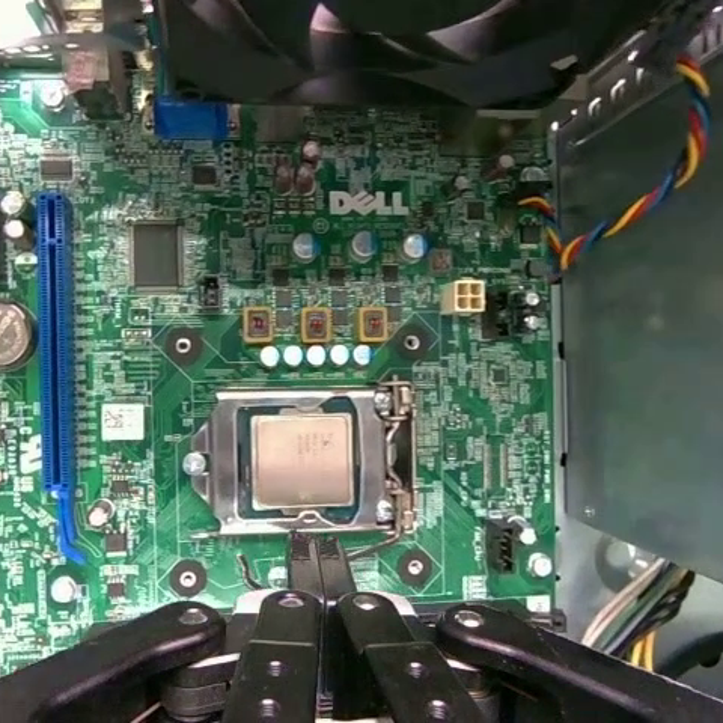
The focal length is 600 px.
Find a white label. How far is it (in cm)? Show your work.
Location: (121, 420)
Endpoints: (101, 422), (143, 422)
Size in the image = 143 - 101 = 42 px
True size ≈ 1.3 cm
Distance from the camera = focal length * true size / size in the image = 600 * 1.3 / 42 = 18.6 cm
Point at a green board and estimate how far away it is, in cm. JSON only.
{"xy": [482, 390], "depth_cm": 20.1}
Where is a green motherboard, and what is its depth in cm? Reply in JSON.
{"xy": [309, 264], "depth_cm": 19.6}
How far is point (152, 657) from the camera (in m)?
0.096
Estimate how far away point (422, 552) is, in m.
0.199
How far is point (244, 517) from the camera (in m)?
0.190
